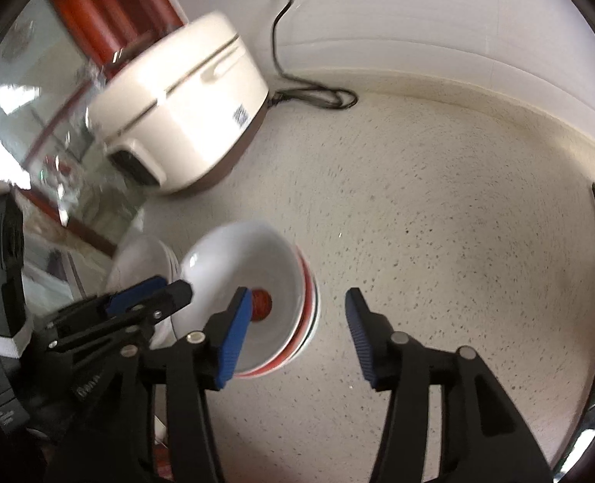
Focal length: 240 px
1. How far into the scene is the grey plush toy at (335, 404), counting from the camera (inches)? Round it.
Not in the image
2. What distance is the speckled worktop at (431, 208) from the camera at (inches)? Round it.
8
